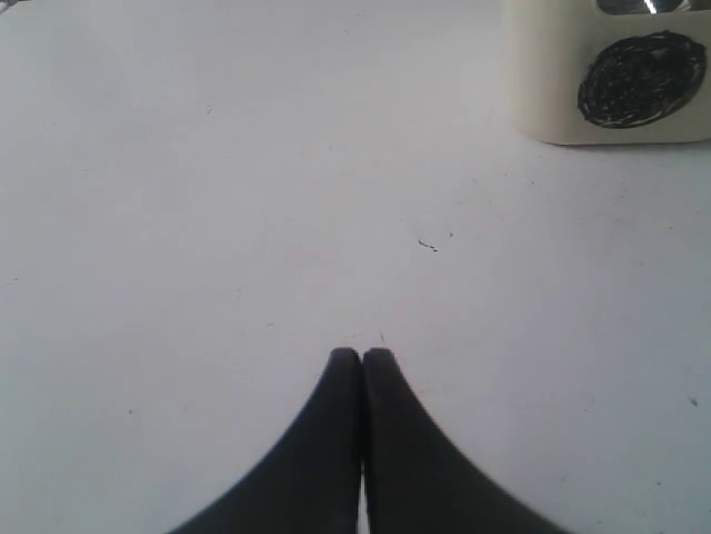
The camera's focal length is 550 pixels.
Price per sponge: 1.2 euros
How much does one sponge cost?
1.2 euros
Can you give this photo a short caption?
A dark gripper over a scuffed, mostly empty white surface.
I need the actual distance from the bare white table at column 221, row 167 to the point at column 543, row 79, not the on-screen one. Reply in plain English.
Straight-line distance, the bare white table at column 221, row 167 to the point at column 543, row 79: 23.0 cm.
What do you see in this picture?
I see a pale, marked surface with my dark gripper at the bottom and part of a cream object with a scribbled black oval on it in the top right corner.
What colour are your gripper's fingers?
They are dark grey, almost black.
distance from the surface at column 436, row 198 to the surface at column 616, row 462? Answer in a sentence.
The 3D distance between the surface at column 436, row 198 and the surface at column 616, row 462 comes to 18.3 cm.
